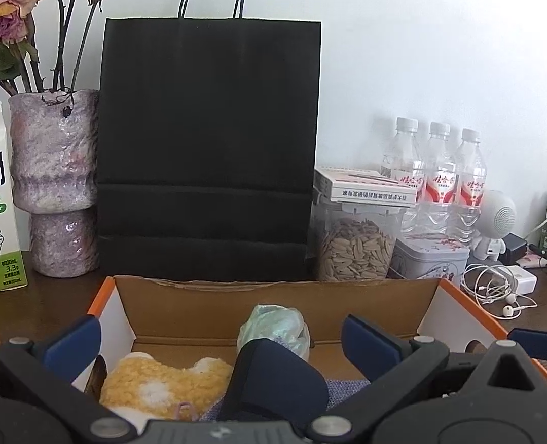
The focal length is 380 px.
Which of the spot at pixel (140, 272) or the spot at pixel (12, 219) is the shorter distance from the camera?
The spot at pixel (12, 219).
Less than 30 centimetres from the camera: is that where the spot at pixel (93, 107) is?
No.
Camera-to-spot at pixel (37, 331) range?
32.0 centimetres.
